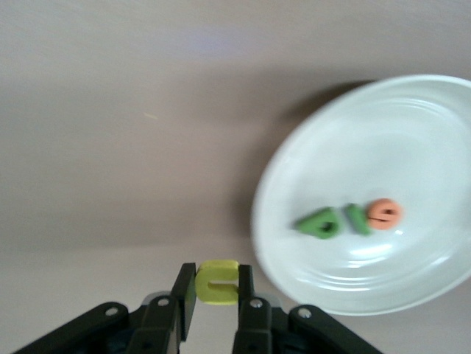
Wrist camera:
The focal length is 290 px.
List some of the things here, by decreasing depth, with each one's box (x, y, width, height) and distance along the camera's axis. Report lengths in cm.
- green letter toy: [295, 207, 46, 33]; 22.9 cm
- white plate: [252, 75, 219, 240]; 20.3 cm

